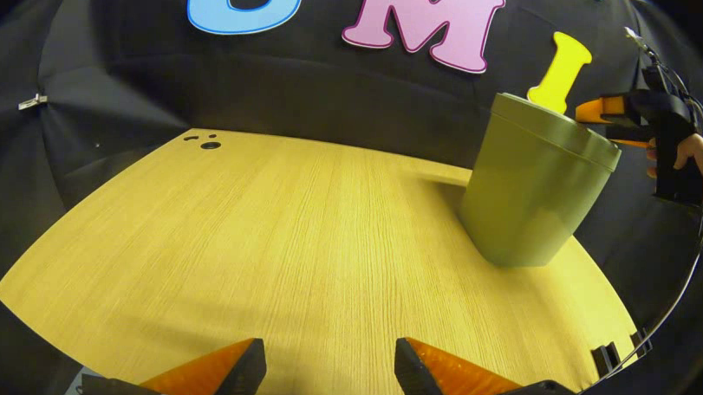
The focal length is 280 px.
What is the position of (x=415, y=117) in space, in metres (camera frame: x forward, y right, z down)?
(0.689, 0.170, -0.240)

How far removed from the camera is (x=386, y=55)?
58.3 cm

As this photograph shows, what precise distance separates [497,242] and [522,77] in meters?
0.515

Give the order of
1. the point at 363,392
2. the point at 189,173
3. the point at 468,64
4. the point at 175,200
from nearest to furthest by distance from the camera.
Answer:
the point at 363,392
the point at 175,200
the point at 189,173
the point at 468,64

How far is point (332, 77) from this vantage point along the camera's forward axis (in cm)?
62.6

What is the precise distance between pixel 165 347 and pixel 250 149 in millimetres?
565

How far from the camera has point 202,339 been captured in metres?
0.210

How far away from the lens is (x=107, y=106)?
51.0 centimetres

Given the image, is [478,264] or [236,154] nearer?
[478,264]

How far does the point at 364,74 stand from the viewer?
2.032 feet

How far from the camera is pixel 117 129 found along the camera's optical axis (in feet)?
1.850

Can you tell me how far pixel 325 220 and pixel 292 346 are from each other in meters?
0.250

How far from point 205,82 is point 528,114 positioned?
73.0cm

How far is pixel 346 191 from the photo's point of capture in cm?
54.9

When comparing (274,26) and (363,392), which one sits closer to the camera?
(363,392)

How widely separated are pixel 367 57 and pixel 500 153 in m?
0.401

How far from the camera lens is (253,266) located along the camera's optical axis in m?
0.322

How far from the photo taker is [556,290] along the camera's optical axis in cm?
38.8

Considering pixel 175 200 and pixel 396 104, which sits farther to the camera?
pixel 396 104

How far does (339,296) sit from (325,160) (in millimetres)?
438

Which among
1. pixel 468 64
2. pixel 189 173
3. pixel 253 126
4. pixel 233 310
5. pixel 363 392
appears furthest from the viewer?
pixel 253 126

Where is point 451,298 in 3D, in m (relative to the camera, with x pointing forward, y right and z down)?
(0.337, 0.139, 0.152)

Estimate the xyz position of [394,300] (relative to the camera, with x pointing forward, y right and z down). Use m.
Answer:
(0.319, 0.056, 0.143)
